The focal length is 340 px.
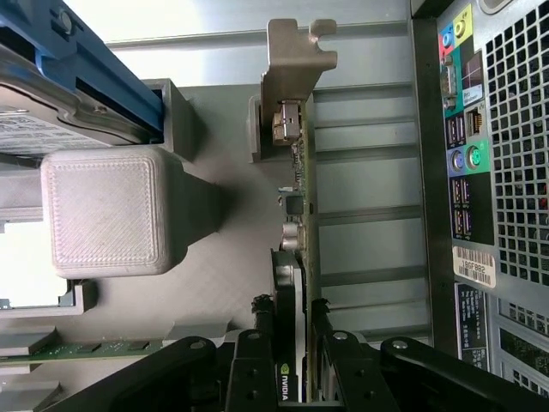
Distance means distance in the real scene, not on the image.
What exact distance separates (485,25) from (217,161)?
15.8 cm

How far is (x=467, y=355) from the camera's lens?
0.206 meters

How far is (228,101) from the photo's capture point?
0.693 ft

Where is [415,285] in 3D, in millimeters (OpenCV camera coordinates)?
(92, 49, 219)

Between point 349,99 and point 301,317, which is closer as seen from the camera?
point 301,317

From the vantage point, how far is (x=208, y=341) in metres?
0.102

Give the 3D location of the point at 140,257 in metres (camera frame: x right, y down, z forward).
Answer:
(-0.029, 0.010, 0.072)

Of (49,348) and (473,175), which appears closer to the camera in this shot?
(473,175)

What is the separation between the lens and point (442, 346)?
0.676ft

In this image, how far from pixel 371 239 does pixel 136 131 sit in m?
0.151

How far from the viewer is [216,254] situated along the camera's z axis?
0.213 m

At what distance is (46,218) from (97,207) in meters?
0.012

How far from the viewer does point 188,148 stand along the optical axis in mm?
199

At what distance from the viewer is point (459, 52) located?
181 millimetres

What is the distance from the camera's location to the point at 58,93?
97 millimetres

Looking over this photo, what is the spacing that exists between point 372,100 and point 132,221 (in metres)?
0.187

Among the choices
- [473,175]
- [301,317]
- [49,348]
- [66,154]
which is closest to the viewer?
[66,154]

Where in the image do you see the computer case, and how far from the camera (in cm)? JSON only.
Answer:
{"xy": [515, 172], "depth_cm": 14.9}

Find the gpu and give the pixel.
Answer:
(304, 172)
